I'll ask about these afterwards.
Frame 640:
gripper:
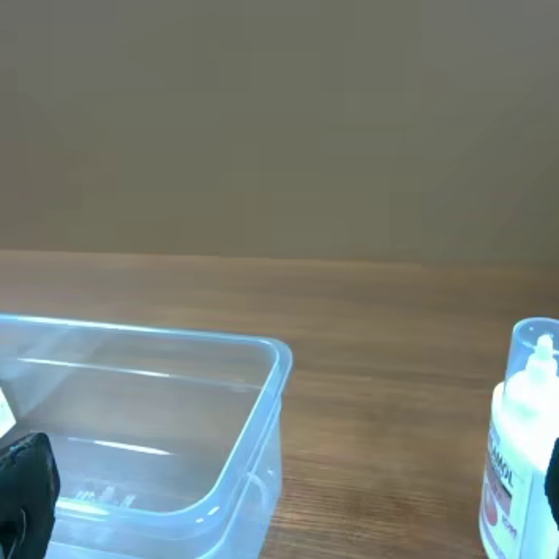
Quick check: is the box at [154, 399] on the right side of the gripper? no
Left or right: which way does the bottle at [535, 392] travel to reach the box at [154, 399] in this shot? left
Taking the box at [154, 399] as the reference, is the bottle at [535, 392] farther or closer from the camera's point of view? closer
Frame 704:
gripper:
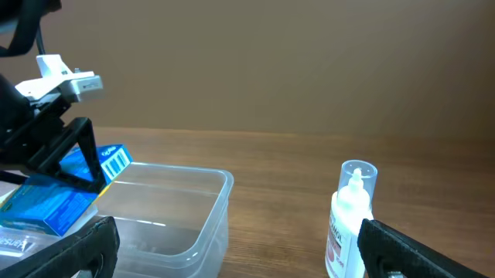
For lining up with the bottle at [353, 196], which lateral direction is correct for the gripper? right
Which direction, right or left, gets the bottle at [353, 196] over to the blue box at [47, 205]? left
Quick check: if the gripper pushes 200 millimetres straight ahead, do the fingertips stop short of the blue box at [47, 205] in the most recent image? no
